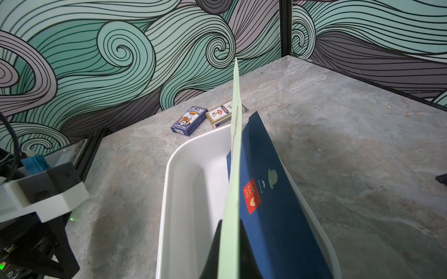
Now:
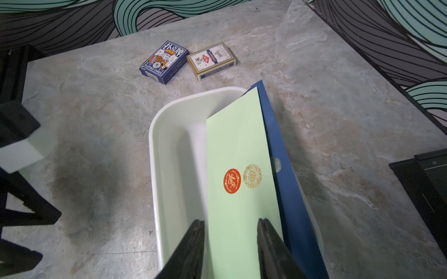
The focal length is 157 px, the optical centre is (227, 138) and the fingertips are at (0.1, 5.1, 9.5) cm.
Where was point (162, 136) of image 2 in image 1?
[177, 172]
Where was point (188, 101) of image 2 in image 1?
[199, 140]
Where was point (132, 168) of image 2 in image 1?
[155, 204]
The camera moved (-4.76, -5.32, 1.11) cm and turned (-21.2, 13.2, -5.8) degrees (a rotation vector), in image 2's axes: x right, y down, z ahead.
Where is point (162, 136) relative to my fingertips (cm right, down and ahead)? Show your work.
Match in image 1: (177, 172)
Lens distortion: small, but non-square pixels can throw off triangulation
Estimated depth: about 23.1 cm
Right of the camera: about -9.7 cm
Down from the camera: about -0.2 cm
Offset = (right, down, depth) - fingertips = (-9.7, -0.2, 23.1) - (0.1, 5.1, 9.5) = (-9.8, -5.3, 13.6) cm
If I closed now, would that point be between the fingertips? no
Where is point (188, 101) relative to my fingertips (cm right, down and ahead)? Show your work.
Match in image 1: (199, 140)
Lens distortion: small, but non-square pixels can throw off triangulation
Estimated depth: about 23.6 cm
Right of the camera: about -5.9 cm
Down from the camera: about -5.1 cm
Offset = (right, down, depth) - fingertips = (-5.9, -5.1, 23.6) - (0.1, 5.1, 9.5) = (-6.0, -10.2, 14.1) cm
If I closed now, would that point be between the fingertips? no
